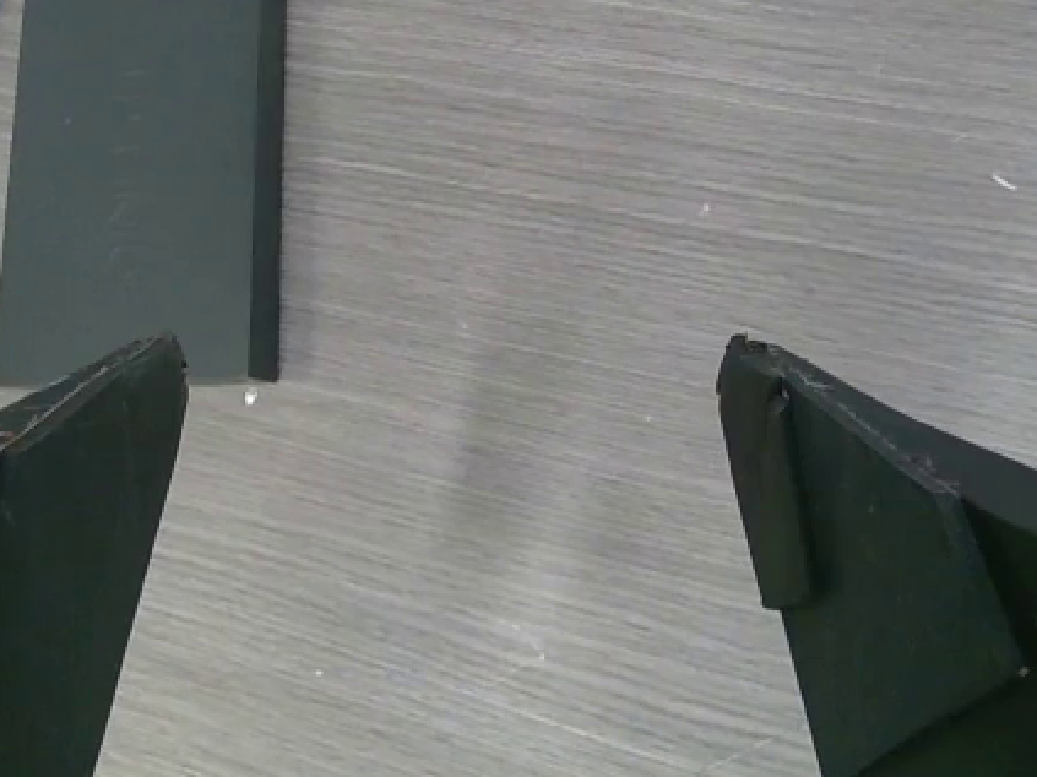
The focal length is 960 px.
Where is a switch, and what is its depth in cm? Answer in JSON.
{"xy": [140, 170], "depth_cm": 34.4}
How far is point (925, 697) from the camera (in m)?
0.088
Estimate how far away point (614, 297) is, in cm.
32.8
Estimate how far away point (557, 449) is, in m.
0.322
